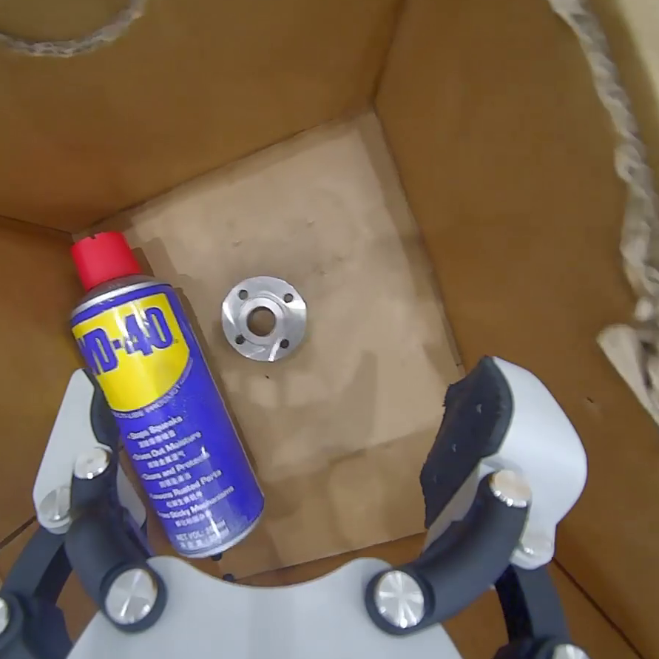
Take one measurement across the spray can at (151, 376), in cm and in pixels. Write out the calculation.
True size ≈ 19.6 cm
Endpoints: (93, 237), (225, 550)
Size in the image = sqrt((225 - 93)^2 + (550 - 237)^2) = 340 px
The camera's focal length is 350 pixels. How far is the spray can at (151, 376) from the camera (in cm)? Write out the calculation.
Depth = focal length * true size / size in the image = 350 * 19.6 / 340 = 20.2 cm
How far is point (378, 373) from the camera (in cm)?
24.2
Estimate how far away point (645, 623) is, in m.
0.124
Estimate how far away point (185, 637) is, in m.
0.054
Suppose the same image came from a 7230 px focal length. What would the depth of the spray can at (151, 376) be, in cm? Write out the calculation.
Depth = focal length * true size / size in the image = 7230 * 19.6 / 340 = 416.8 cm
